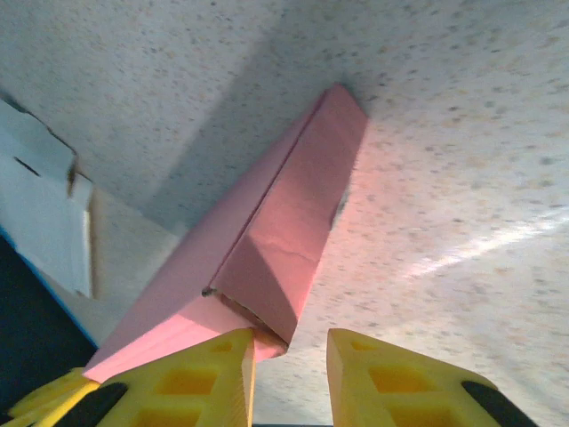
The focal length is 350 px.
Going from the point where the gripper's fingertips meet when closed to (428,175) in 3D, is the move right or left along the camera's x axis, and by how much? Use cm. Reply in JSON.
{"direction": "right", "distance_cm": 7.1}

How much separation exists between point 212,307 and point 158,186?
24.6 cm

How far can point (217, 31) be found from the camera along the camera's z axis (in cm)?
20.4

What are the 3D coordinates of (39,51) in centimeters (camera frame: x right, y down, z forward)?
(-22.5, -15.1, 31.4)

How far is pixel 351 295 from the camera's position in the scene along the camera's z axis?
0.244m

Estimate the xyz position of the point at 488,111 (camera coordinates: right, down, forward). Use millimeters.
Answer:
(88, -46, 149)

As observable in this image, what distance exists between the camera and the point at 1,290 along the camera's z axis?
674mm

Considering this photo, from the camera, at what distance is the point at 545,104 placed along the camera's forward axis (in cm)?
13.8

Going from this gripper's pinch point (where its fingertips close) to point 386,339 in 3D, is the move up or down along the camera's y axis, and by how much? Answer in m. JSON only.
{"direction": "down", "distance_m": 0.052}

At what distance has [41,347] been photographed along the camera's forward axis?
67.5cm

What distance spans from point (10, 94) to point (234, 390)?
0.471 m

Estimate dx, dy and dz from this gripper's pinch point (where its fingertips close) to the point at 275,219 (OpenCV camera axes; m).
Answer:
(-0.005, -0.034, 0.013)

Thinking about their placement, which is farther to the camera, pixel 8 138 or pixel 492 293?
pixel 8 138

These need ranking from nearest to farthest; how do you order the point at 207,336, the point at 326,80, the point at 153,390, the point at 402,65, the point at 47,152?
the point at 153,390
the point at 207,336
the point at 402,65
the point at 326,80
the point at 47,152

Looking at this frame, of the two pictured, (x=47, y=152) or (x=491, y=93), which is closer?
(x=491, y=93)

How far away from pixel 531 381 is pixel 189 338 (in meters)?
0.201

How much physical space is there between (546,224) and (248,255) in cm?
14.4

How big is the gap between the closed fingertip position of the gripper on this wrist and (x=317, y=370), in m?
0.239

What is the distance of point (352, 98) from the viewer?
0.572 ft

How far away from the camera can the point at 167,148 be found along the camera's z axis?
27.8 centimetres

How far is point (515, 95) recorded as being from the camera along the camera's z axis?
14.2 cm

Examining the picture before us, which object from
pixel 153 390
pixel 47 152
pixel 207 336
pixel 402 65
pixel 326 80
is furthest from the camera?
pixel 47 152

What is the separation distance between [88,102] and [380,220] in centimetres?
27.7

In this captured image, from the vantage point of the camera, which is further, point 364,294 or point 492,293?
point 364,294

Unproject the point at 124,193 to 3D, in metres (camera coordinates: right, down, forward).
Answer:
(-0.161, -0.024, 0.347)

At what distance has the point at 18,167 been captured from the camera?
406mm

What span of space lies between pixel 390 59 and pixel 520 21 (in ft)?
0.165
